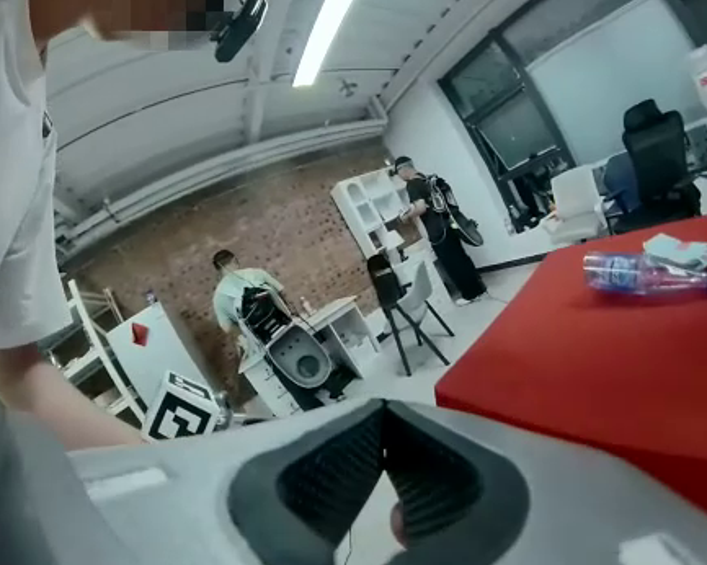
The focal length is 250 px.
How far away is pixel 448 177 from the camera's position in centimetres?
285.0

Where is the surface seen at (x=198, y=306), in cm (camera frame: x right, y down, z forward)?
(-154.2, 23.3, 227.3)

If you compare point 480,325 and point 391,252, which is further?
point 391,252

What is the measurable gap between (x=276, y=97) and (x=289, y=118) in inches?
17.03

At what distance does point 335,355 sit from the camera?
8.388 ft

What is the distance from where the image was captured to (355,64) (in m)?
2.138

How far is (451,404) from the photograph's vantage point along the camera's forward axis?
0.364 meters

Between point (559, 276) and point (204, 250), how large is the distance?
2.774 meters

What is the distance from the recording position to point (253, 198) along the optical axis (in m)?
2.601

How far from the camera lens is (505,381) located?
1.071ft

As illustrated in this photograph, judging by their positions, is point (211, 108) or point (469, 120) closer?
point (211, 108)

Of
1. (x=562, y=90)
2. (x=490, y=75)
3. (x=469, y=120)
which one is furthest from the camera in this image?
(x=469, y=120)

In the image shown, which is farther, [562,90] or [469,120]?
[469,120]

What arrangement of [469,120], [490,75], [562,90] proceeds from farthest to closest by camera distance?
[469,120] → [490,75] → [562,90]

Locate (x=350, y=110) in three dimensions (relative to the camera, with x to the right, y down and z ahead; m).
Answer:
(-0.092, -2.339, 2.954)

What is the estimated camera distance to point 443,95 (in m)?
2.487

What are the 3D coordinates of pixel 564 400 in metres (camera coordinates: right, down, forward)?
(0.258, 0.151, 0.225)

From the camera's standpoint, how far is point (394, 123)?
305.5 centimetres

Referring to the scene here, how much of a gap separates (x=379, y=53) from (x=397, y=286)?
101.99 inches

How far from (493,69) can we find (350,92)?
5.552ft

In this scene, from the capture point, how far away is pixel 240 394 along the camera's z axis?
2.299 m

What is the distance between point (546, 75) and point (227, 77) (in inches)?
118.49

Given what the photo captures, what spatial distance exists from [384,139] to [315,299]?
99.74 inches
